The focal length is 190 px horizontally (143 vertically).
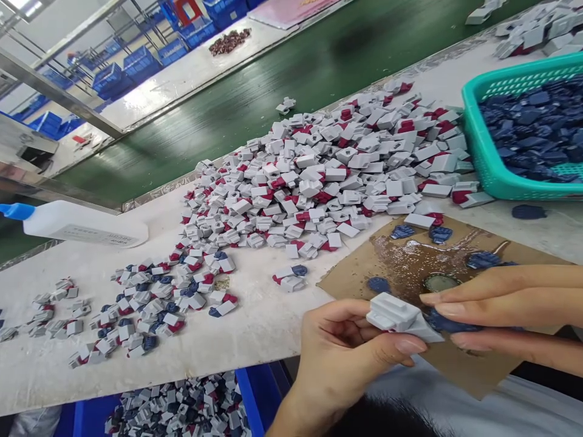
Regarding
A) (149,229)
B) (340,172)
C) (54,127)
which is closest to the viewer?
(340,172)

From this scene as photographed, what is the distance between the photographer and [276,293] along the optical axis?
9.82 inches

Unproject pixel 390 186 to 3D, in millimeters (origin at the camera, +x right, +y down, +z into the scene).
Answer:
(113, -49, 256)

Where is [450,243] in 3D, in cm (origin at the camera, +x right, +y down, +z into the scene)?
(16.7, 3.7, 24.4)

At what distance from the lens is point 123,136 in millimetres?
565

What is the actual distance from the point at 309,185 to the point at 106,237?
0.346 m

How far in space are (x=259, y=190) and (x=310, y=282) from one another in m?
0.171

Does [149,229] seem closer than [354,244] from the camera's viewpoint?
No

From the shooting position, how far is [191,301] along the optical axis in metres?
0.243

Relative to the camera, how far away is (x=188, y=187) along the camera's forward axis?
1.224 ft

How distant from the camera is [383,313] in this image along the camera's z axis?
0.129 meters

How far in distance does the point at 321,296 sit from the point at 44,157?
4.662 feet

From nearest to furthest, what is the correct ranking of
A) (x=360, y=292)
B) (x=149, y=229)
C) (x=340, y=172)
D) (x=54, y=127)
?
(x=360, y=292) → (x=340, y=172) → (x=149, y=229) → (x=54, y=127)

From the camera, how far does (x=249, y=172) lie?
0.289 metres

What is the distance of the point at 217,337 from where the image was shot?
0.237m

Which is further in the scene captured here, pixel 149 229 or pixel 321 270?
pixel 149 229

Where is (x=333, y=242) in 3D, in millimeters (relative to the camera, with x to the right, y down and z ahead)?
(50, 40, 253)

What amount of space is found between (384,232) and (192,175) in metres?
0.376

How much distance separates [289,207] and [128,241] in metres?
0.308

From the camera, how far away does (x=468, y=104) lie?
254 millimetres

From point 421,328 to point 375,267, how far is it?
0.392 ft

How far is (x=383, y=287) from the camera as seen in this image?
0.226 meters
